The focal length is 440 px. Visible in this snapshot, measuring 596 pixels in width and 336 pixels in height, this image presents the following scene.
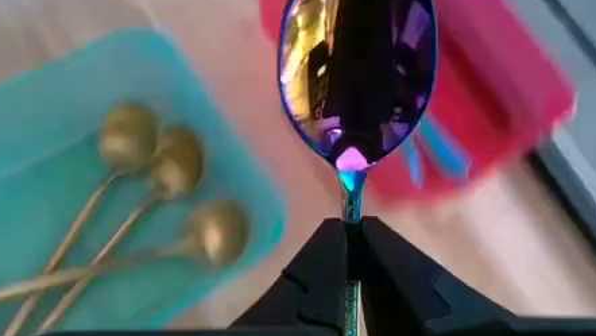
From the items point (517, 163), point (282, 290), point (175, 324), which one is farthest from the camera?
point (517, 163)

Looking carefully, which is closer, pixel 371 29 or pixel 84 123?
pixel 371 29

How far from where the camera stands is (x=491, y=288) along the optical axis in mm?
281

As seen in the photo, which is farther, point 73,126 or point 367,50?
point 73,126

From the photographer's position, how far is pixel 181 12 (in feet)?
0.973

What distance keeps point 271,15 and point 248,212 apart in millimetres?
124

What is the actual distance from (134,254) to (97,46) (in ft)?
0.363

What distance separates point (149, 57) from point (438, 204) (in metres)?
0.200

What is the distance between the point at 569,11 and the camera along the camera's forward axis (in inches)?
40.66

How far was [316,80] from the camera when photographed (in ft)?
0.344

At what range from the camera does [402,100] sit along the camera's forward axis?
0.343 ft

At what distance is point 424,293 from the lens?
0.220 ft

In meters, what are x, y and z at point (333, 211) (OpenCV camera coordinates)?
(0.023, 0.027, 0.275)

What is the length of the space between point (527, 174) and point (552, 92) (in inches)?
2.74

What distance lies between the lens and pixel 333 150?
10.7cm

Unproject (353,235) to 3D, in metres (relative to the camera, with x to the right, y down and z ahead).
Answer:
(0.012, 0.014, 0.095)

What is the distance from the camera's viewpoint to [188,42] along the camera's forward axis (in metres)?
0.291

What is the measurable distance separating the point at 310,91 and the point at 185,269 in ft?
0.567

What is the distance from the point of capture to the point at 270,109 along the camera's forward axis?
288 millimetres

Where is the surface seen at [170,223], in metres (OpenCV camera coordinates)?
(-0.072, 0.031, 0.253)

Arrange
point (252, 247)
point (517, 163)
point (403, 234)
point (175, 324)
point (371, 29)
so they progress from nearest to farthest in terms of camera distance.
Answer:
1. point (371, 29)
2. point (175, 324)
3. point (252, 247)
4. point (403, 234)
5. point (517, 163)

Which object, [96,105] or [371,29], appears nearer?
[371,29]

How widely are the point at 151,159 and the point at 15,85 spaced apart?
0.071 metres
